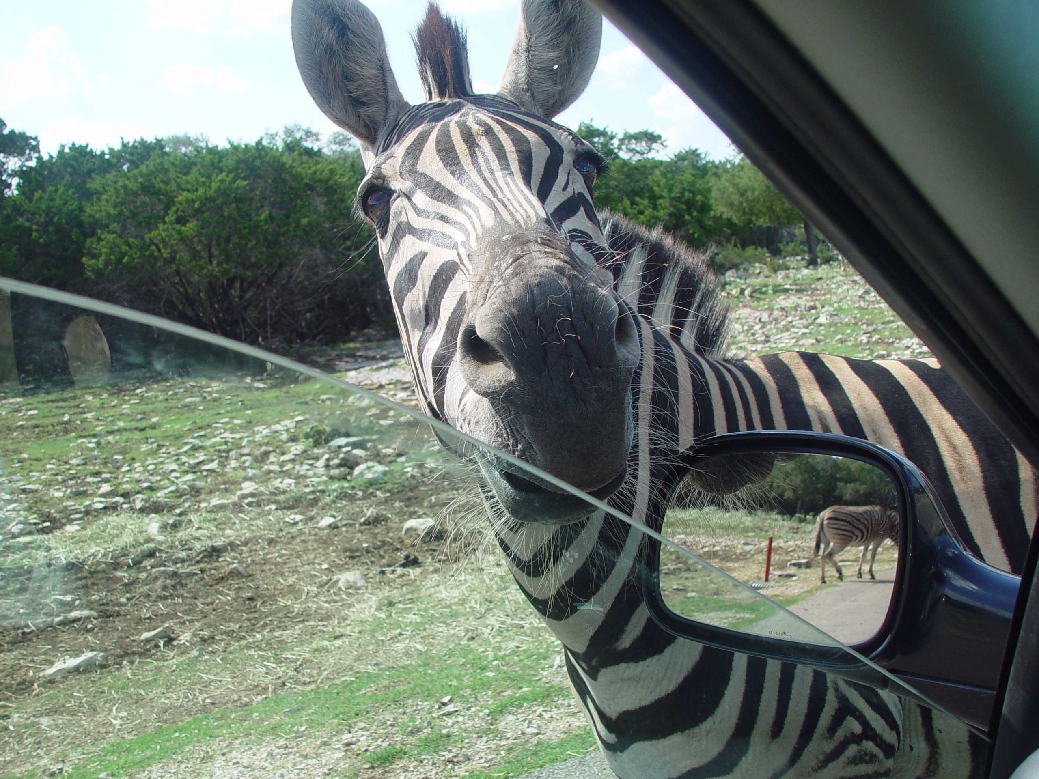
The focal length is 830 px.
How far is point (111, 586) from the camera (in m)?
0.36
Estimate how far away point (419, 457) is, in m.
0.40
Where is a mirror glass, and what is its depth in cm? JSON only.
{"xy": [787, 545], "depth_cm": 63.3}
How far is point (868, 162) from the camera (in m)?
0.42
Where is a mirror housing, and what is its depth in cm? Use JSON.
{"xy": [924, 598], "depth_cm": 51.5}
